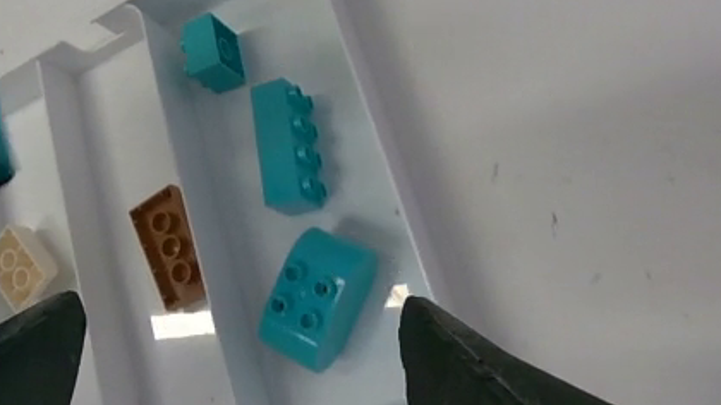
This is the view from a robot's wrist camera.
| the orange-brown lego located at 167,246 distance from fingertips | 231 mm. |
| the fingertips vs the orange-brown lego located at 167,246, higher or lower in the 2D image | Lower. |
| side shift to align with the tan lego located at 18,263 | Left by 143 mm. |
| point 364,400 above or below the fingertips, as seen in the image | Below. |
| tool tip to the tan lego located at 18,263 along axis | 160 mm. |
